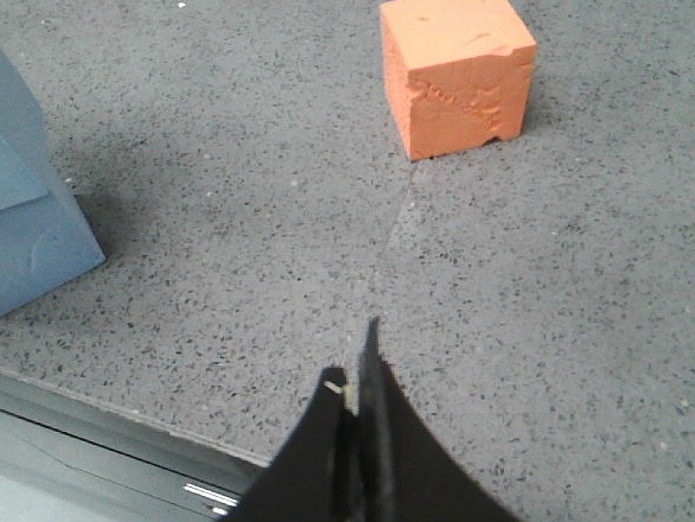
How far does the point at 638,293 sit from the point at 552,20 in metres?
0.210

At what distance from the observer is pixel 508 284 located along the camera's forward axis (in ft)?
0.880

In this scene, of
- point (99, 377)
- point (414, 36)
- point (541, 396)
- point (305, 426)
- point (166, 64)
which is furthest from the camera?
point (166, 64)

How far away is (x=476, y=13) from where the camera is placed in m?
0.292

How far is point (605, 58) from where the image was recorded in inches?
13.90

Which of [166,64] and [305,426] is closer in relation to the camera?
[305,426]

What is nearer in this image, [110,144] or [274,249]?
[274,249]

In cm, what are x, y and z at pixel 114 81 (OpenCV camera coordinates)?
(-15.6, -12.1, 39.2)

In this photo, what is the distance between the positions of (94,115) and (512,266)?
275 millimetres

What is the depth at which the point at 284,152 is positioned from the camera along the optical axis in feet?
1.097

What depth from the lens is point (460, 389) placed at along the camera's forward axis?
24.1 cm

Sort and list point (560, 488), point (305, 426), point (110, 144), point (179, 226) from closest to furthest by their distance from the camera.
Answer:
1. point (305, 426)
2. point (560, 488)
3. point (179, 226)
4. point (110, 144)

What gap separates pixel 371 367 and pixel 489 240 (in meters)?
0.186

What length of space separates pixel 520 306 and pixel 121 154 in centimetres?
24.3

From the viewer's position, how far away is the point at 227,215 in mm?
311

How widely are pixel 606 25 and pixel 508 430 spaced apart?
277 millimetres

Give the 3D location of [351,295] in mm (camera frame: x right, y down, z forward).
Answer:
(2, 16, 273)

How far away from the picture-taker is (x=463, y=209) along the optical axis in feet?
0.972

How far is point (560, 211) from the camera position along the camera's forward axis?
0.948ft

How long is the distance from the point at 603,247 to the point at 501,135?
0.083 meters

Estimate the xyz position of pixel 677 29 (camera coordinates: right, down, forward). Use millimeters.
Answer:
(205, -144, 363)

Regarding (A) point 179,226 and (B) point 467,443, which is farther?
(A) point 179,226

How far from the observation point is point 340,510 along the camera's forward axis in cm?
7.4
